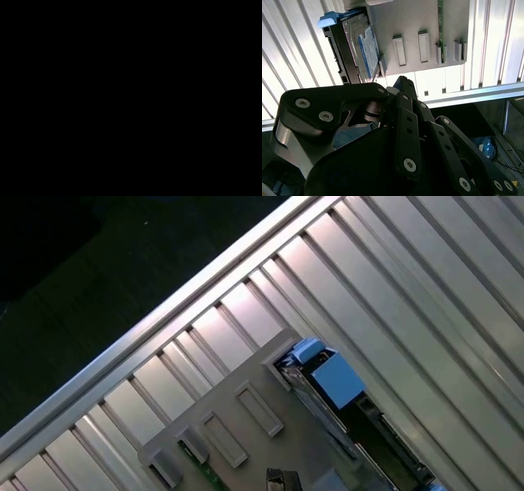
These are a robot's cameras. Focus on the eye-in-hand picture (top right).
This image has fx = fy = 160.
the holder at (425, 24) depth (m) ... 0.284
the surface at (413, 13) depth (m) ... 0.276
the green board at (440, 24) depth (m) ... 0.279
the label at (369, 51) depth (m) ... 0.236
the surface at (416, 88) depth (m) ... 0.364
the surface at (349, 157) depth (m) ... 0.067
